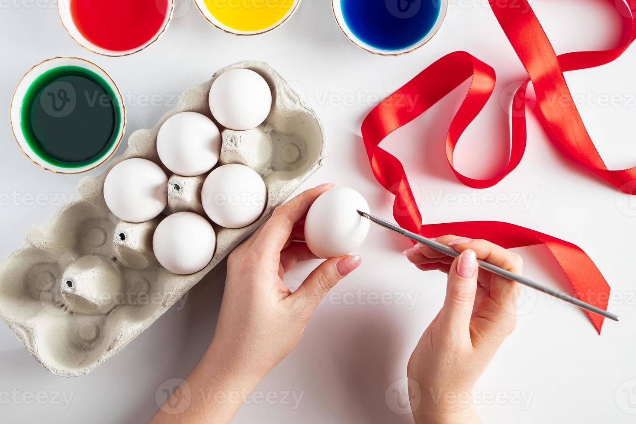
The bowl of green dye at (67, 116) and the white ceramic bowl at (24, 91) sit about 0.04 meters from each other.
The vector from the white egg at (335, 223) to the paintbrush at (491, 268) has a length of 0.11 meters.
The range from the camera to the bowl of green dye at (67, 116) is 0.49 meters.
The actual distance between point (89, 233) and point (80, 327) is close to 0.07 meters.
